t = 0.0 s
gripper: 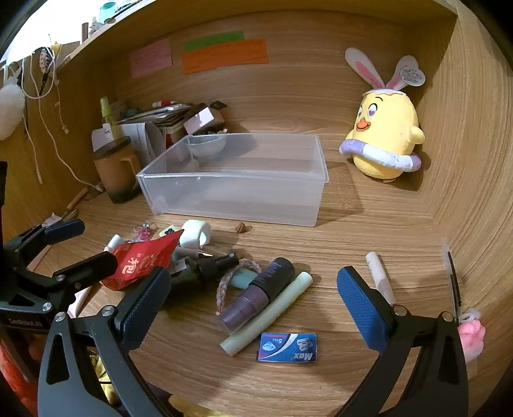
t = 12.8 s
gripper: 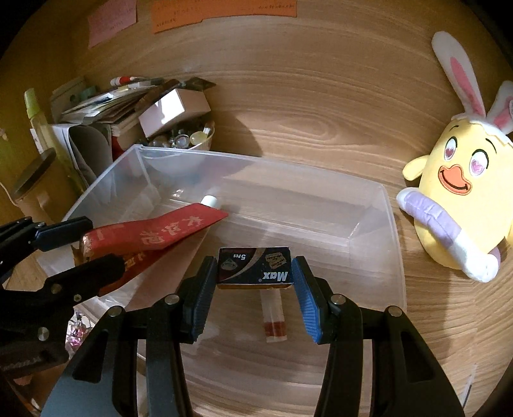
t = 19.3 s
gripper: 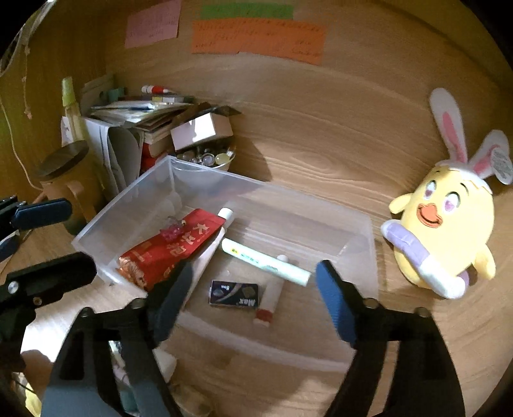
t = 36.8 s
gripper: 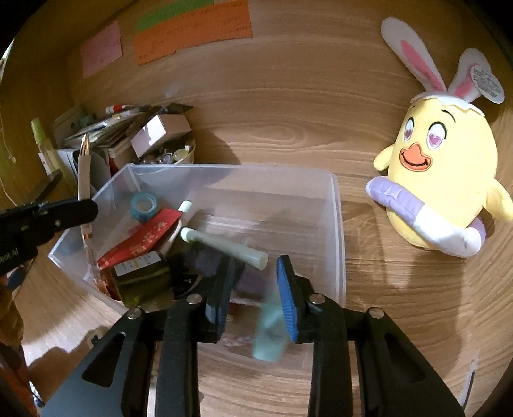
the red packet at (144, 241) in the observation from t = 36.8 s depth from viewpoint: 19.8cm
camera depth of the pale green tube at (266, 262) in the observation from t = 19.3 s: 19.5cm
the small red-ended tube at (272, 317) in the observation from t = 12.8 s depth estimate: 13.1cm
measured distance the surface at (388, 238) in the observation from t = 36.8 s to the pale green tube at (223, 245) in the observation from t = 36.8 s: 19.1cm
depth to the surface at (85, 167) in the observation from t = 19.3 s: 18.0cm
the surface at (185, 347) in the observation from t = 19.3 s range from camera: 14.7cm
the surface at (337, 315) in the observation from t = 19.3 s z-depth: 7.8cm
